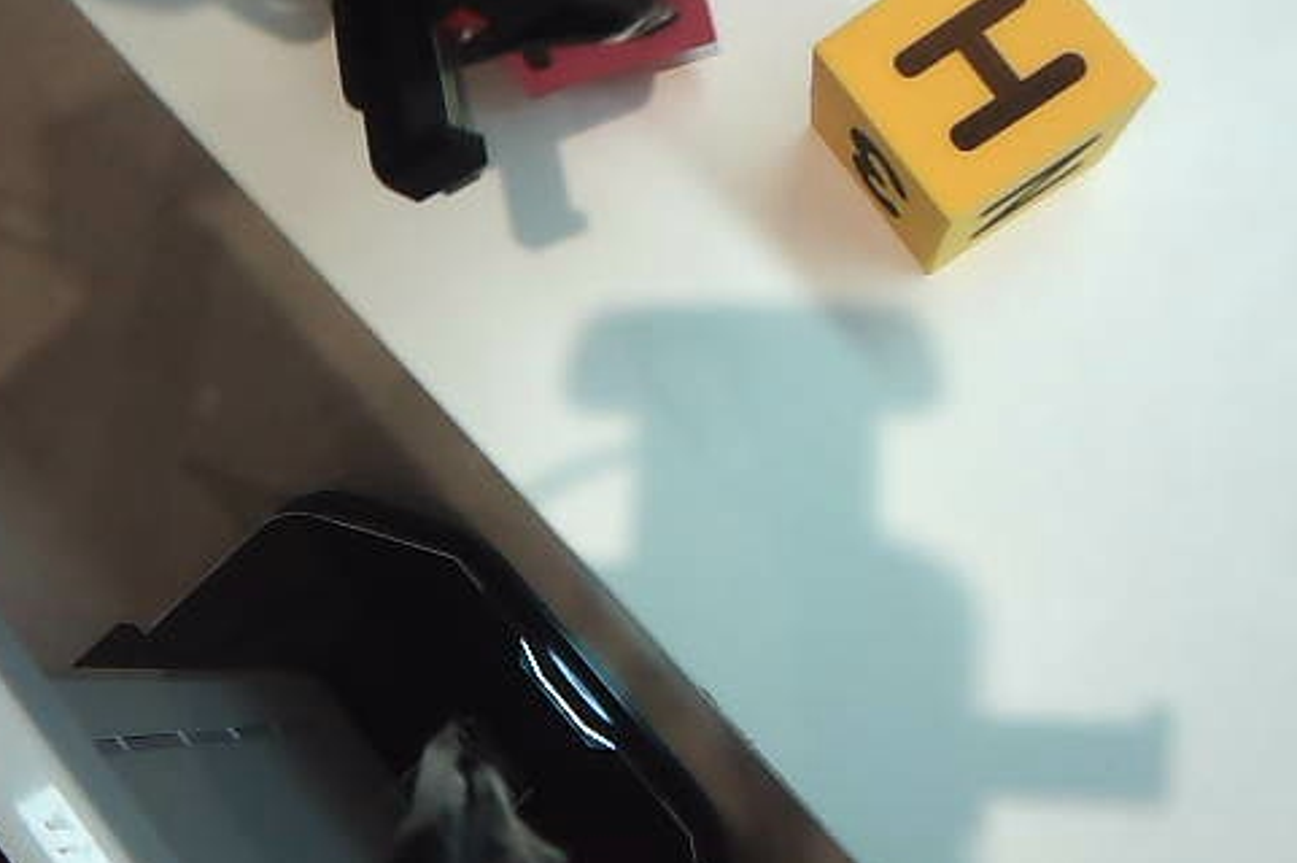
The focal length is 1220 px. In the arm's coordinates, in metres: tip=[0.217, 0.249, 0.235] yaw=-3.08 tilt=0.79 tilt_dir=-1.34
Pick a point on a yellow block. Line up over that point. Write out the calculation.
Yellow block: at (977, 90)
Going straight down, the gripper lands at: (693, 682)
Gap right in the picture ≈ 0.064 m
Gap up in the picture ≈ 0.124 m
Picture right, in the arm's axes = (cos(yaw), sin(yaw)) = (cos(-3.08), sin(-3.08)) = (-0.998, -0.062)
Picture up, in the arm's axes = (-sin(yaw), cos(yaw)) = (0.062, -0.998)
Move = gap right × picture right + gap up × picture up = 0.064 × (-0.998, -0.062) + 0.124 × (0.062, -0.998) = (-0.056, -0.128) m
New position = tip + move = (0.217, 0.249) + (-0.056, -0.128) = (0.161, 0.121) m
Length of the move = √((-0.056)² + (-0.128)²) = 0.140 m
Lined up to begin with (within 0.02 m)? 0.140 ≥ 0.02, so no
